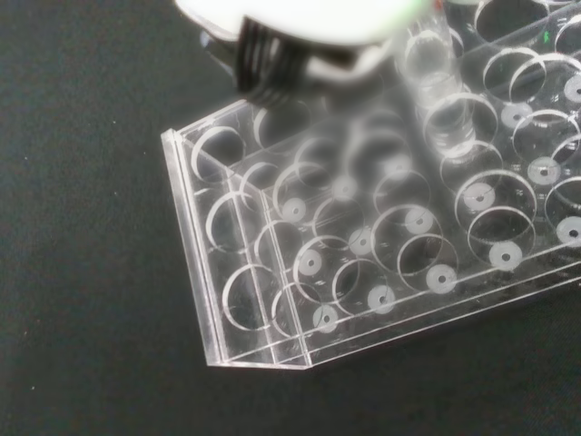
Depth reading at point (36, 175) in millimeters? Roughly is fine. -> around 306mm
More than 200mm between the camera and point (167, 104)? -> yes
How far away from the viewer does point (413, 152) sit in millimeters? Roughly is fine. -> around 226mm
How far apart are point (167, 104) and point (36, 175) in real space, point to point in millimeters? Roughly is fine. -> around 86mm
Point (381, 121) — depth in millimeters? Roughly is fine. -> around 235mm
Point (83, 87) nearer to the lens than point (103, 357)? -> no
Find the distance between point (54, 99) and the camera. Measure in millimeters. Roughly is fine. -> around 315mm
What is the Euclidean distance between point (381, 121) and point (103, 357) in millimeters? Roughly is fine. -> around 167mm
